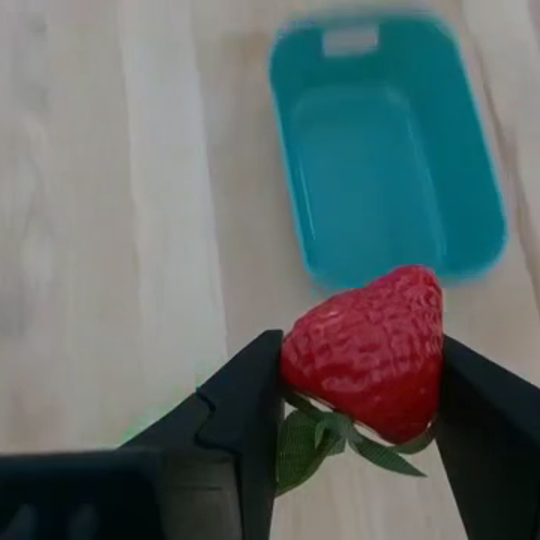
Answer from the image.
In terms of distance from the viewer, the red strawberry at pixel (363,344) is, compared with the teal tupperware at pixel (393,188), closer.
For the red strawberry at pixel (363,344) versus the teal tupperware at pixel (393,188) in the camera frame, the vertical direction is down.
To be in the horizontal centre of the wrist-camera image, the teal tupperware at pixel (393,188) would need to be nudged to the left.
